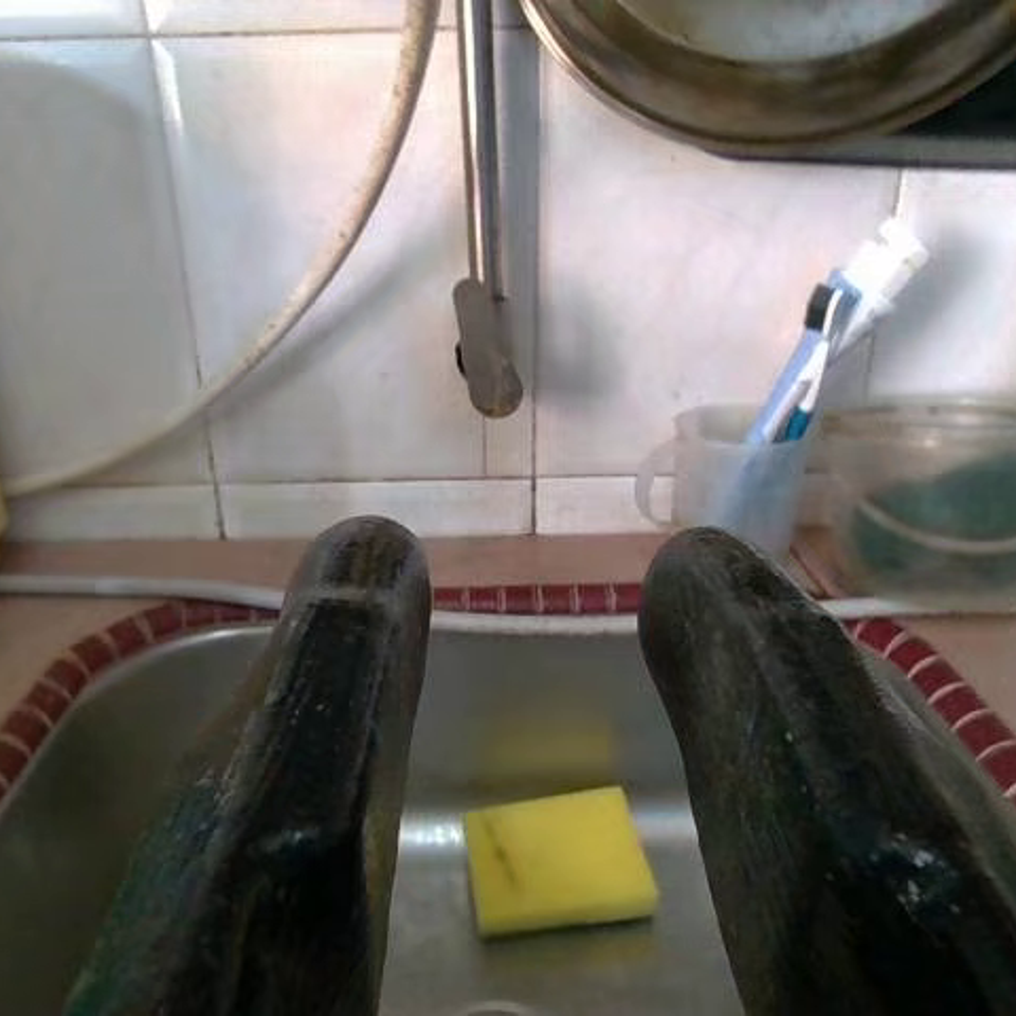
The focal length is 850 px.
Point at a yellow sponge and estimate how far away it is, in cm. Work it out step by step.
Location: (555, 862)
Opposite edges: (470, 873), (642, 850)
Apparent size = √((642 − 470)² + (873 − 850)²) = 174 px
Actual size ≈ 9.3 cm
Distance from the camera = focal length × actual size / apparent size = 850 × 9.3 / 174 = 45.4 cm
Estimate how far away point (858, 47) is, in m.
0.350
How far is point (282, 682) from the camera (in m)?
0.067
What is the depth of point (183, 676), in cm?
43.1
